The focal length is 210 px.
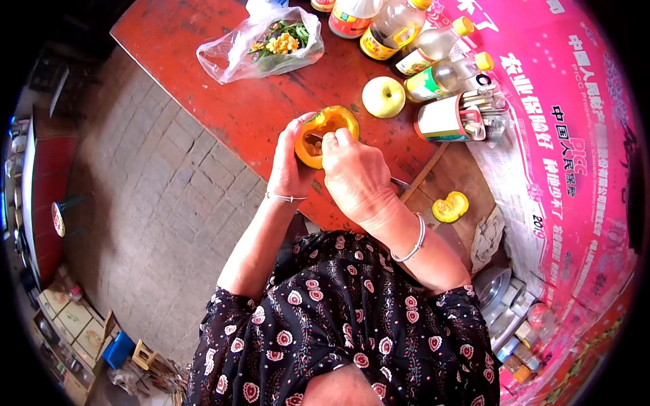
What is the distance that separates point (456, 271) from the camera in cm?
23.9

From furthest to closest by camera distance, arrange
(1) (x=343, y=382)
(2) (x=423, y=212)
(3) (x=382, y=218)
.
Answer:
(2) (x=423, y=212) > (3) (x=382, y=218) > (1) (x=343, y=382)

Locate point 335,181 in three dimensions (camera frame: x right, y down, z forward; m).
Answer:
(0.011, -0.021, 0.220)

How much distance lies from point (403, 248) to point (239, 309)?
0.758 ft

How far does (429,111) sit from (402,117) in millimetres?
72

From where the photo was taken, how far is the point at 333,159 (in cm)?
21.1

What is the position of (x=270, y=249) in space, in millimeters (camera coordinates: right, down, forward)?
(-80, 70, 296)

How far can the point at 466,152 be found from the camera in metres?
0.50

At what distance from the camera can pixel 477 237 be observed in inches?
22.06

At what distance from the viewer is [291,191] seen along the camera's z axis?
0.903 feet

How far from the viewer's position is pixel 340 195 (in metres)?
0.22

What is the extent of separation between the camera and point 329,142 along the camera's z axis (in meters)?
0.23

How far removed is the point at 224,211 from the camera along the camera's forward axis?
1184 millimetres

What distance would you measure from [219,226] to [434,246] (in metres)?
1.26

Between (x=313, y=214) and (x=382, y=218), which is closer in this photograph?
(x=382, y=218)

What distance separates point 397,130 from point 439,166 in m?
0.16

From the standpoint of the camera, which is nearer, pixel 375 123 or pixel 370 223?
pixel 370 223

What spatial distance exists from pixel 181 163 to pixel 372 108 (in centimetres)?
119.4

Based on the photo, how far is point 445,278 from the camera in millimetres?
236

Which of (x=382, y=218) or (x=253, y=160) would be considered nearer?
(x=382, y=218)

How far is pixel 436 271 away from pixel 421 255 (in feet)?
0.11

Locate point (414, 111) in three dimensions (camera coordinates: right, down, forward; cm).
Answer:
(22.0, -21.9, 44.4)

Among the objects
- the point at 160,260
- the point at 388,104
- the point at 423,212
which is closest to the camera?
the point at 388,104
